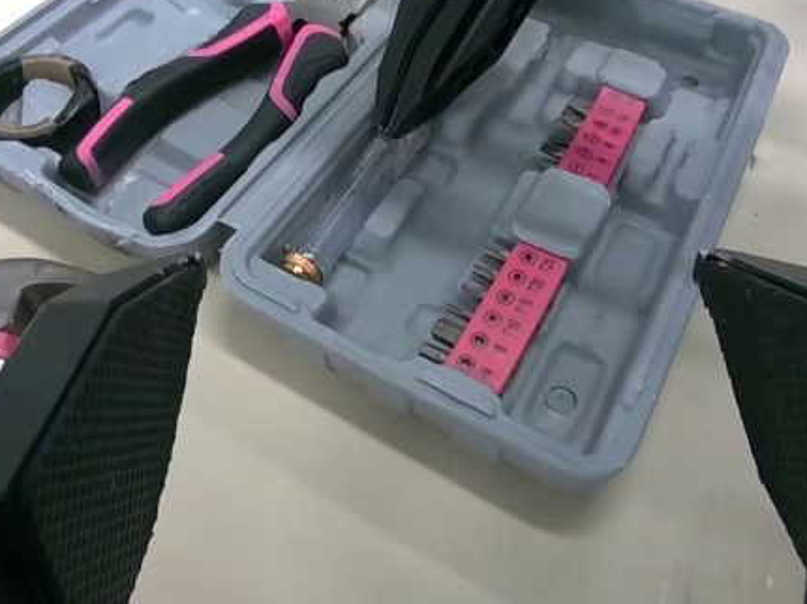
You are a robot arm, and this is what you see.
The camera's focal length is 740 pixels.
Operator: If you measured straight from the pink bit strip at pixel (503, 325) to the pliers at pixel (304, 34) with a ruler, what would you get?
a) 27 centimeters
b) 13 centimeters
c) 6 centimeters
d) 3 centimeters
Robot: b
Operator: Tell me the distance from the camera to the pliers.
a) 9 centimeters
b) 15 centimeters
c) 26 centimeters
Robot: c
Operator: The pink bit strip at pixel (503, 325) less wide than 3.9 centimeters?
a) No
b) Yes
Robot: b
